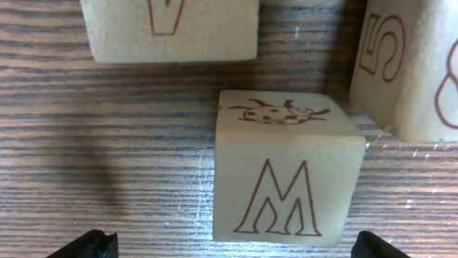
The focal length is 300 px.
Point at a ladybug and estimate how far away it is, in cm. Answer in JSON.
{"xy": [279, 115], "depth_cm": 7.0}
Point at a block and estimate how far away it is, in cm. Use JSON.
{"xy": [291, 142], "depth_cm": 6.1}
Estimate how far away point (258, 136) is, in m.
0.06
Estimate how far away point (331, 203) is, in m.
0.07
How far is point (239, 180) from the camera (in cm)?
6.6
